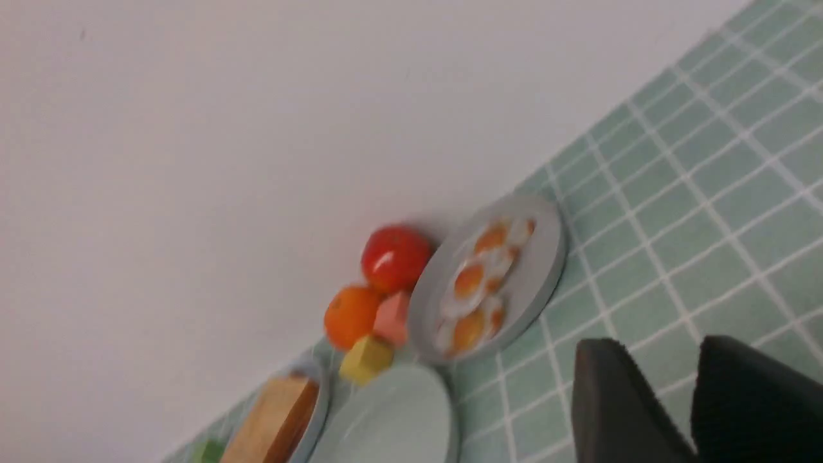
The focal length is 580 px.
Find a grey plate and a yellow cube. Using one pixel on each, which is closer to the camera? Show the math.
Grey plate: at (532, 278), depth ≈ 50.1 cm
Yellow cube: at (370, 355), depth ≈ 59.0 cm
Compare the depths: 50.1 < 59.0
Closer to the camera: grey plate
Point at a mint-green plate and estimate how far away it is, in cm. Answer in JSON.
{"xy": [393, 425], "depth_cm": 52.8}
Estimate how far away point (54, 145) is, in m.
0.587
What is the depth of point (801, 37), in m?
0.431
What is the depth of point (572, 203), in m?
0.531
